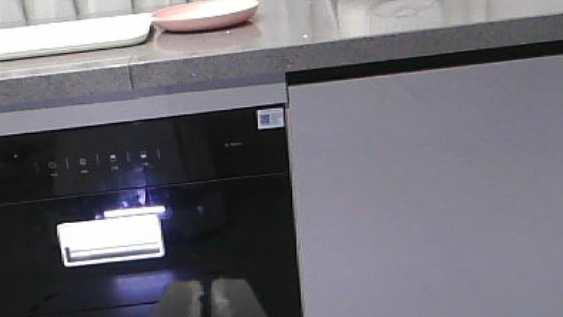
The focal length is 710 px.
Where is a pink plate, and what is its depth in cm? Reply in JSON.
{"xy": [215, 13], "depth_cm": 128.7}
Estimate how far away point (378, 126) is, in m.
1.09
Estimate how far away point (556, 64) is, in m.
1.03
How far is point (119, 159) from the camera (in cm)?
110.2
